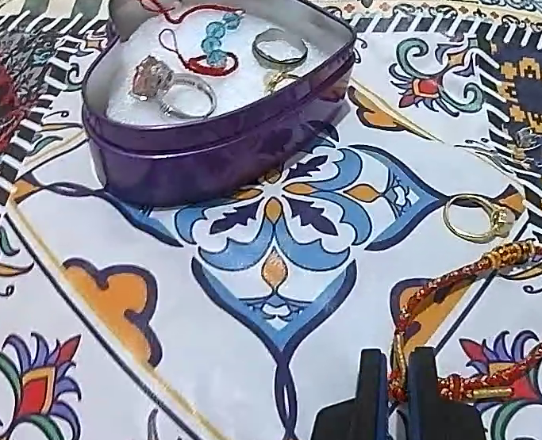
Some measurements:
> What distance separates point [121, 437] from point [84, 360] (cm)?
Straight line: 2.3 centimetres.
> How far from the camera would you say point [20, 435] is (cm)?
That's 11.2 centimetres.
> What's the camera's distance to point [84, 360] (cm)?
Looks like 12.1 centimetres.
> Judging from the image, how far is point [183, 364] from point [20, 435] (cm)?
~5.4 centimetres
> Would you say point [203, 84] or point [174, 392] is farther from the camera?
Probably point [203, 84].
